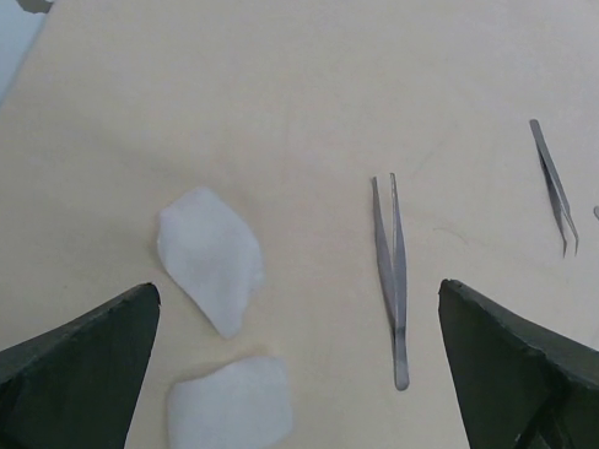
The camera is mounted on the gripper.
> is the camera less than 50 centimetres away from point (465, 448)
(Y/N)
Y
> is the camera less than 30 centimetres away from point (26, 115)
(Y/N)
Y
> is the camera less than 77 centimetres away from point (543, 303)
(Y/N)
Y
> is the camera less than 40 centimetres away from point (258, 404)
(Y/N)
Y
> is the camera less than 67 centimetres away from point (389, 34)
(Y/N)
Y
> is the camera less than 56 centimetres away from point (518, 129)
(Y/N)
Y
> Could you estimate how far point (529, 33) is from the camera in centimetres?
41.1 centimetres
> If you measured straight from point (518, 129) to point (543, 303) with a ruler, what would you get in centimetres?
14.2 centimetres
